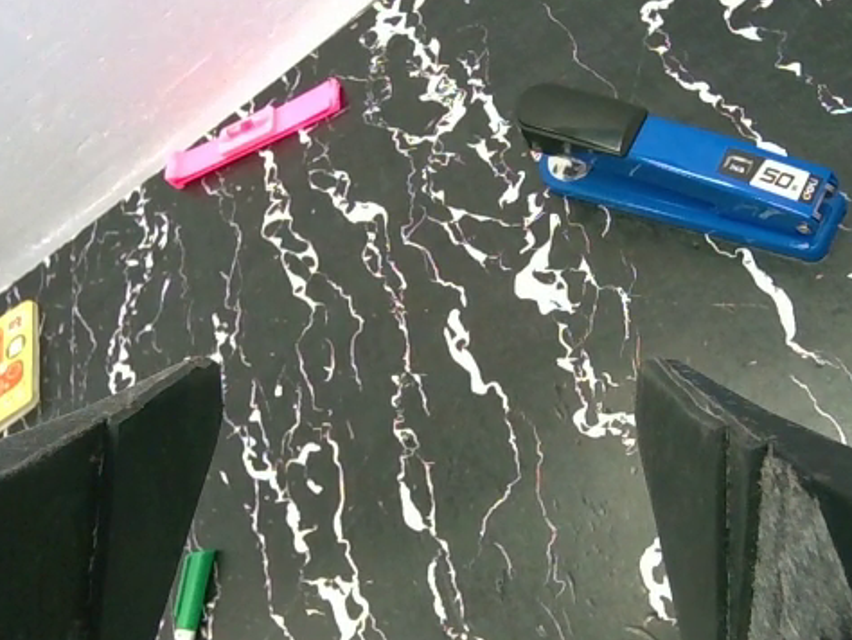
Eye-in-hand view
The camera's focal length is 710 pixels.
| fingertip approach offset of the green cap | 53mm |
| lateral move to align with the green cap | 139mm left |
